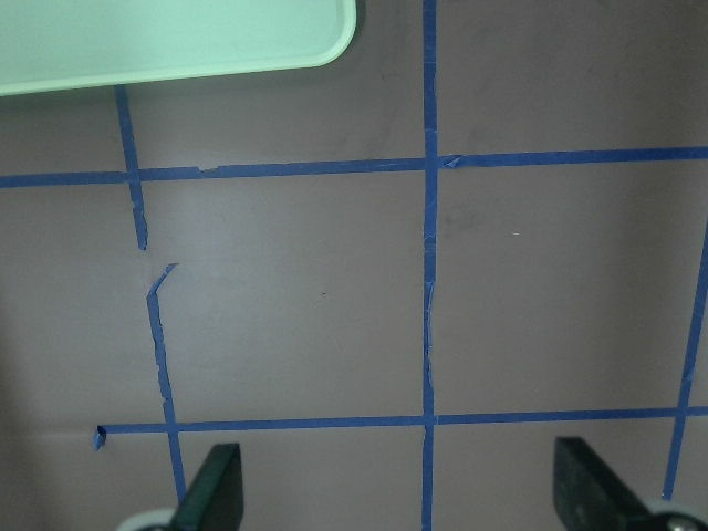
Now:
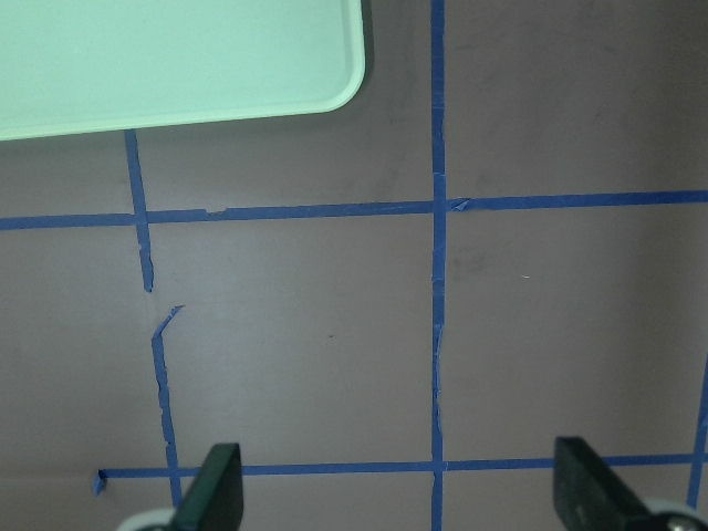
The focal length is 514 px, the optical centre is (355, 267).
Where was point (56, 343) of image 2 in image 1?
[53, 301]
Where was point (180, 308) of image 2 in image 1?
[174, 265]
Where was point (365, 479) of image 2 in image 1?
[358, 433]
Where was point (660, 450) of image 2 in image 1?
[645, 404]
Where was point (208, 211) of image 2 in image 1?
[201, 169]
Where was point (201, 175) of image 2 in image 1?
[193, 132]
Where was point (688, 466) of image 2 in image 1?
[671, 419]
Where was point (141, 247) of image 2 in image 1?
[134, 205]
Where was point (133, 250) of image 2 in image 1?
[126, 208]
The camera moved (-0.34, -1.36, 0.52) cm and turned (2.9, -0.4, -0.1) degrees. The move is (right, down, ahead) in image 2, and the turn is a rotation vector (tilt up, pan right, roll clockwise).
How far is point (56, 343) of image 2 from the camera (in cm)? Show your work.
In image 1: (53, 301)
Lens distortion: small
With the camera's turn undone = (53, 301) rotated by (-2.9, 0.4, 0.1) degrees = (56, 327)
Parallax in y = 327 - 343 = -16 px
Pixels from centre = 327 - 267 = 60 px
Depth = (focal length * move down - pixels from centre * move ahead) / parallax = (514 * (-1.36) - 60 * 0.52) / (-16) = (-699.04 - 31.2) / (-16) = -730.24 / (-16) = 45.6 cm
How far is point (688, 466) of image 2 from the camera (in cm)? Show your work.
In image 1: (671, 419)
Lens distortion: small
With the camera's turn undone = (671, 419) rotated by (-2.9, 0.4, 0.1) degrees = (681, 449)
Parallax in y = 449 - 466 = -17 px
Pixels from centre = 449 - 267 = 182 px
Depth = (focal length * move down - pixels from centre * move ahead) / parallax = (514 * (-1.36) - 182 * 0.52) / (-17) = (-699.04 - 94.64) / (-17) = -793.68 / (-17) = 46.7 cm
